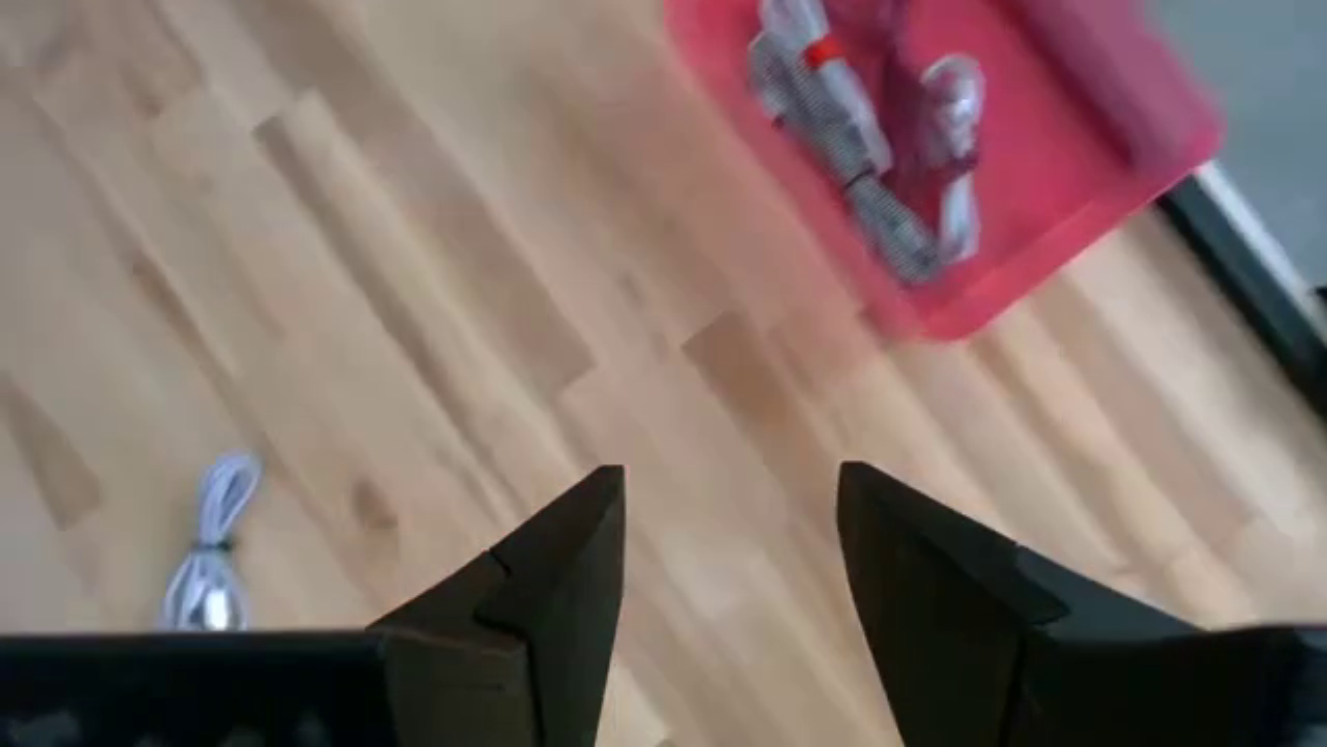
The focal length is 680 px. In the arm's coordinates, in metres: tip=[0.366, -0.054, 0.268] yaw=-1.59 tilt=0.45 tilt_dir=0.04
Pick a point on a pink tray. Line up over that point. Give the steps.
Pink tray: pixel (1099, 121)
Spot straight below the gripper: (705, 449)
Error right in the picture ≈ 0.230 m
Error up in the picture ≈ 0.191 m
Picture right, in the arm's axes = (cos(yaw), sin(yaw)) = (cos(-1.59), sin(-1.59)) = (-0.019, -1.000)
Picture up, in the arm's axes = (-sin(yaw), cos(yaw)) = (1.000, -0.019)
Move = error right × picture right + error up × picture up = 0.230 × (-0.019, -1.000) + 0.191 × (1.000, -0.019) = (0.187, -0.234) m
Target = tip + move = (0.366, -0.054) + (0.187, -0.234) = (0.553, -0.288) m
Length of the move = √(0.187² + (-0.234)²) = 0.300 m
Lined up already (within 0.02 m)? 0.300 ≥ 0.02, so no
